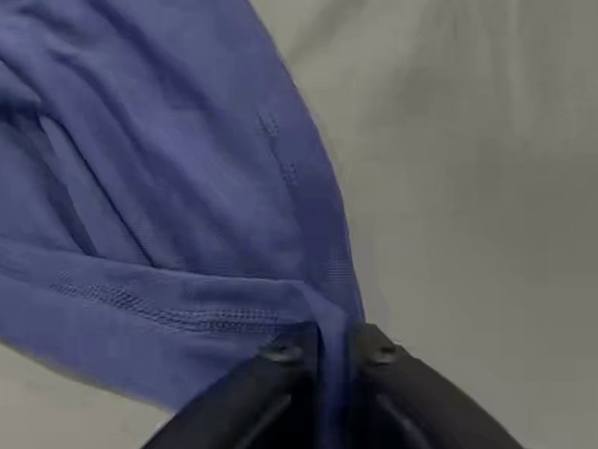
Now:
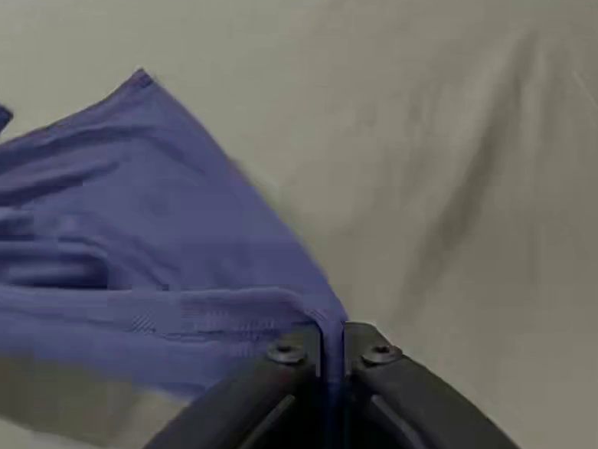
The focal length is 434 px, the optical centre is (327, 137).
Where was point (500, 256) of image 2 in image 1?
out of view
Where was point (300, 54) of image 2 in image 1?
out of view
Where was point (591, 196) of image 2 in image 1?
out of view
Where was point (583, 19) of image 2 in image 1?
out of view
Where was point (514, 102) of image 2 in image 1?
out of view
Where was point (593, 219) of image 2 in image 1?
out of view
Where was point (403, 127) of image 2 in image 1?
out of view
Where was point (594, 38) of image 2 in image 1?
out of view
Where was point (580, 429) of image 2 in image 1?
out of view
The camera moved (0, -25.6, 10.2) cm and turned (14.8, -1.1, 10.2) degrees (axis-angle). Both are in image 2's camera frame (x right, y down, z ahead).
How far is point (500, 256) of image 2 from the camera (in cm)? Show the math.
Match in image 1: out of view, so can't triangulate
Estimated depth: about 23.1 cm
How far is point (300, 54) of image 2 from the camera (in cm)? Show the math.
Match in image 1: out of view, so can't triangulate
Estimated depth: about 39.6 cm
